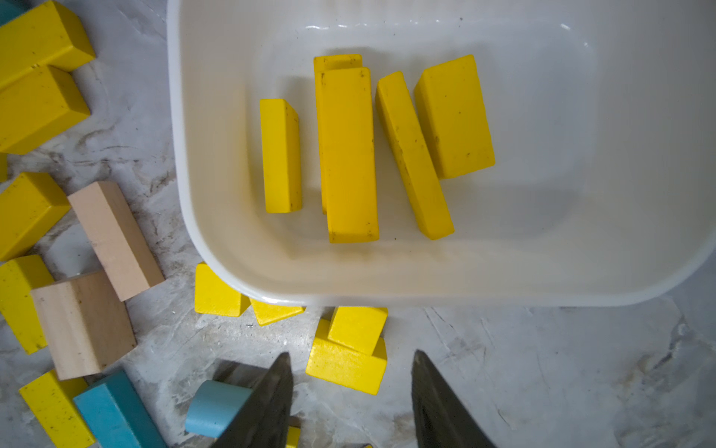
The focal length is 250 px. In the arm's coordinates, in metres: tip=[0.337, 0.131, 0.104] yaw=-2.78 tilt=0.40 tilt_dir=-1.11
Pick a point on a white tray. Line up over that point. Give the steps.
White tray: pixel (585, 223)
Where the gripper would land: (358, 305)
Gap right in the image ≈ 0.143 m
Gap up in the image ≈ 0.047 m
Image right, in the arm's axes = (cos(yaw), sin(yaw)) = (cos(-2.78), sin(-2.78)) = (-0.935, -0.354)
Image up, in the arm's axes = (-sin(yaw), cos(yaw)) = (0.354, -0.935)
Move = gap right × image right + gap up × image up = 0.143 × (-0.935, -0.354) + 0.047 × (0.354, -0.935) = (-0.117, -0.095) m
Target = tip + move = (0.337, 0.131) + (-0.117, -0.095) = (0.220, 0.036) m
Distance to move = √((-0.117)² + (-0.095)²) = 0.151 m
Already lined up (within 0.02 m)? 0.151 ≥ 0.02, so no
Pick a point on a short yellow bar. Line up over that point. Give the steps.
Short yellow bar: pixel (349, 153)
Where the gripper would land: (358, 305)
Gap right in the image ≈ -0.005 m
Gap up in the image ≈ 0.084 m
Image right, in the arm's axes = (cos(yaw), sin(yaw)) = (cos(-2.78), sin(-2.78)) = (-0.935, -0.354)
Image up, in the arm's axes = (-sin(yaw), cos(yaw)) = (0.354, -0.935)
Move = gap right × image right + gap up × image up = -0.005 × (-0.935, -0.354) + 0.084 × (0.354, -0.935) = (0.034, -0.077) m
Target = tip + move = (0.337, 0.131) + (0.034, -0.077) = (0.371, 0.054) m
Distance to move = √(0.034² + (-0.077)²) = 0.084 m
Already lined up (within 0.02 m)? 0.084 ≥ 0.02, so no
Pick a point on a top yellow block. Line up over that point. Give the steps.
Top yellow block: pixel (448, 92)
Where the gripper would land: (358, 305)
Gap right in the image ≈ 0.049 m
Gap up in the image ≈ 0.114 m
Image right, in the arm's axes = (cos(yaw), sin(yaw)) = (cos(-2.78), sin(-2.78)) = (-0.935, -0.354)
Image up, in the arm's axes = (-sin(yaw), cos(yaw)) = (0.354, -0.935)
Move = gap right × image right + gap up × image up = 0.049 × (-0.935, -0.354) + 0.114 × (0.354, -0.935) = (-0.005, -0.124) m
Target = tip + move = (0.337, 0.131) + (-0.005, -0.124) = (0.332, 0.007) m
Distance to move = √((-0.005)² + (-0.124)²) = 0.124 m
Already lined up (within 0.02 m)? 0.124 ≥ 0.02, so no
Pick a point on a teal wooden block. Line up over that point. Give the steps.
Teal wooden block: pixel (110, 406)
Where the gripper would land: (358, 305)
Gap right in the image ≈ -0.180 m
Gap up in the image ≈ -0.080 m
Image right, in the arm's axes = (cos(yaw), sin(yaw)) = (cos(-2.78), sin(-2.78)) = (-0.935, -0.354)
Image up, in the arm's axes = (-sin(yaw), cos(yaw)) = (0.354, -0.935)
Move = gap right × image right + gap up × image up = -0.180 × (-0.935, -0.354) + (-0.080) × (0.354, -0.935) = (0.140, 0.139) m
Target = tip + move = (0.337, 0.131) + (0.140, 0.139) = (0.477, 0.270) m
Distance to move = √(0.140² + 0.139²) = 0.197 m
Already lined up (within 0.02 m)? 0.197 ≥ 0.02, so no
